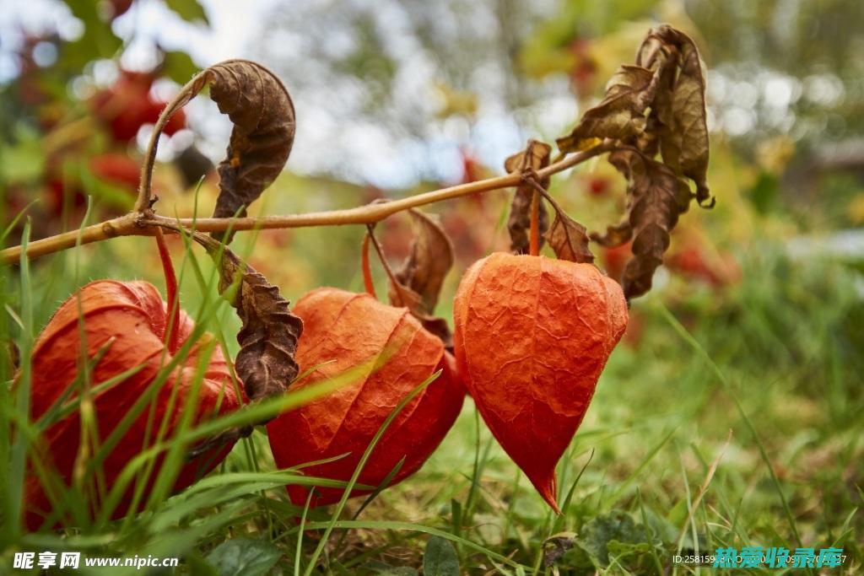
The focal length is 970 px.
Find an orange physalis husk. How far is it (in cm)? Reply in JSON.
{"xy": [534, 351], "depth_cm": 20.9}
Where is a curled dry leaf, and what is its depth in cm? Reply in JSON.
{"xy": [255, 334], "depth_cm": 20.8}
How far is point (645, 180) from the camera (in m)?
0.245
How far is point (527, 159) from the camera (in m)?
0.245
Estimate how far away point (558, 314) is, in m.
0.211
